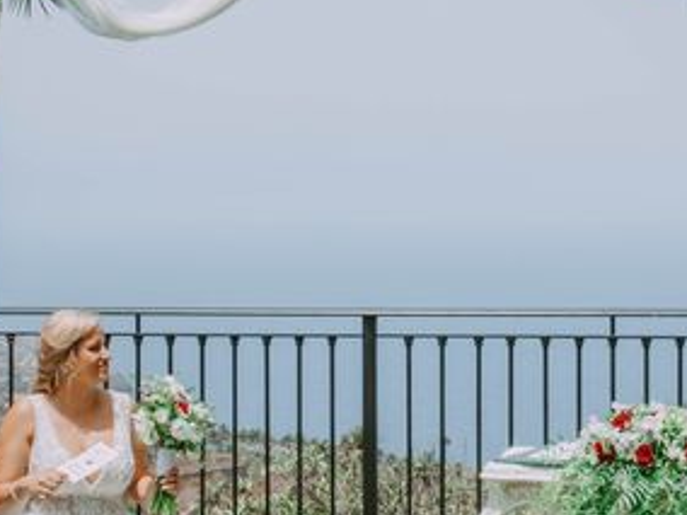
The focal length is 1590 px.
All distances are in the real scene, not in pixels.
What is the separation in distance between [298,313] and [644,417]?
2581 millimetres

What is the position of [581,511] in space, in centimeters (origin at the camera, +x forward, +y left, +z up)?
(438, -66, -71)

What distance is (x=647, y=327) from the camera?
6727 millimetres

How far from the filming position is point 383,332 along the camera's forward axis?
6.79 meters

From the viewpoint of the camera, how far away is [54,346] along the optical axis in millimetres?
4744

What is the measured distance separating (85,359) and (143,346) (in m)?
2.55

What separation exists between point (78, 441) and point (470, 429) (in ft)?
8.55

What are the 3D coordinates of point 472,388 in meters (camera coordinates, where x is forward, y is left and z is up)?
(6.98, -0.57, -0.58)

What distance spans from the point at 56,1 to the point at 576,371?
2.69 m

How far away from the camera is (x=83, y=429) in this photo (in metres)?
4.79

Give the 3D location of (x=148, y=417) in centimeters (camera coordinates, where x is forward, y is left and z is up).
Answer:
(495, 60, -50)

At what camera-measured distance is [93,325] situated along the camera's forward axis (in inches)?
187

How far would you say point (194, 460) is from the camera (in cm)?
737

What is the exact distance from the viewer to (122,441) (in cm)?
482

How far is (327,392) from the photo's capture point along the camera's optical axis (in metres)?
7.11

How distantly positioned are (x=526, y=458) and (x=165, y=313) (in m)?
2.57

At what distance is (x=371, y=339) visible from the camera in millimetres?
6748
